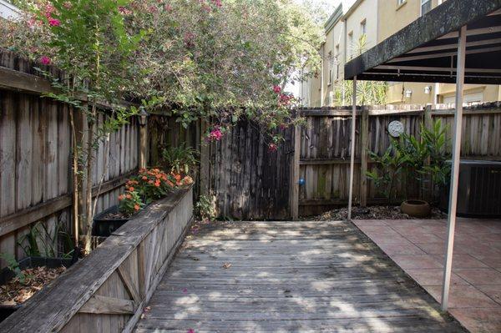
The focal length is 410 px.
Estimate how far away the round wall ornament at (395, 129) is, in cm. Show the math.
Opposite edges: (395, 120), (395, 137)
Physical span ~ 30.8 cm
Span in pixels = 137 - 120 = 17 px
Depth = focal length * physical span / span in pixels = 410 * 30.8 / 17 = 742.8 cm
